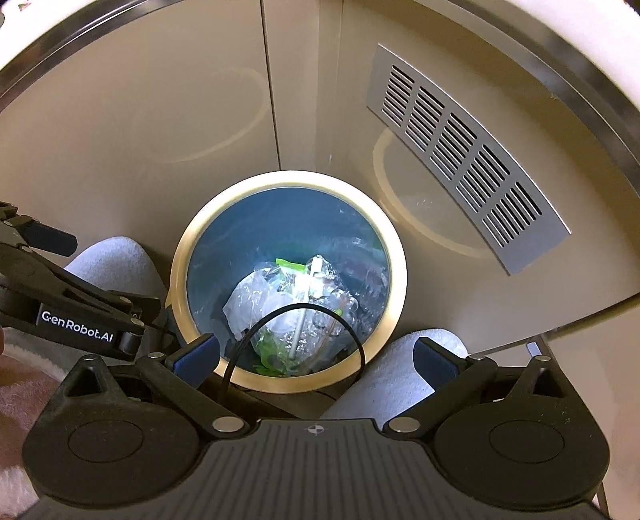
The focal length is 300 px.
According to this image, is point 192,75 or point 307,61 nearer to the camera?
point 192,75

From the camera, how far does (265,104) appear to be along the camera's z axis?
290mm

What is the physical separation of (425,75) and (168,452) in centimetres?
25.5

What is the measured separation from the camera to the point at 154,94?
8.04 inches

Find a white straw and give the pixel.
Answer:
(302,312)

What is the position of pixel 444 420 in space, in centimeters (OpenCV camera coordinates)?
(3.0, 3.6, 6.0)

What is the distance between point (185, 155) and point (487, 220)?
293 millimetres

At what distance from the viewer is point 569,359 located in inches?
6.39

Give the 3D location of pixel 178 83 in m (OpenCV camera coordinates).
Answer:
(-0.127, -0.166, 0.209)

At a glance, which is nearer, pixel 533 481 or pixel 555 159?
pixel 533 481

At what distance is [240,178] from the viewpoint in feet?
1.127

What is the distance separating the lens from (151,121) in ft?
0.740

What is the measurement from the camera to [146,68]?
179 mm

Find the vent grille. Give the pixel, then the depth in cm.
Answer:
(464, 159), 19.5 cm

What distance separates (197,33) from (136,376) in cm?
26.6

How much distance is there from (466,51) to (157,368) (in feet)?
0.765

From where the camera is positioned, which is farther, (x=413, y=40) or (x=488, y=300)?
(x=488, y=300)

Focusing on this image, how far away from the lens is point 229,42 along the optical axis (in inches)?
8.30

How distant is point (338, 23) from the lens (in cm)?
22.8

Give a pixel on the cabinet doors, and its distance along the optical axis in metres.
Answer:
[140, 132], 0.229 metres
